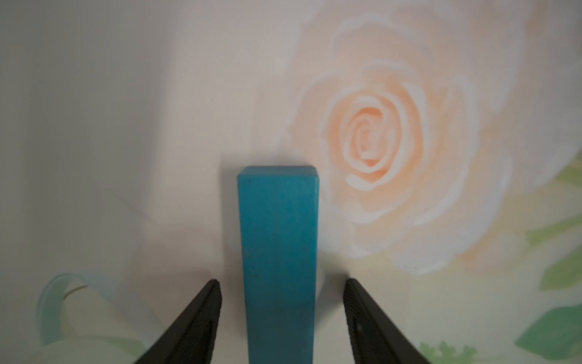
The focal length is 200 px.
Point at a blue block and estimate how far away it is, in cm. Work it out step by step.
Position in the image: (277, 191)
Opposite edges: (243, 265), (316, 265)
Size in pixels = 316 - 243 = 73 px
Physical size ≈ 3.0 cm
Distance from the camera = focal length * physical size / size in pixels = 200 * 3.0 / 73 = 8.2 cm
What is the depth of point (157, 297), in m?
0.104
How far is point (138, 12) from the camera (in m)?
0.074
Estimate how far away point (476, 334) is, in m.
0.098
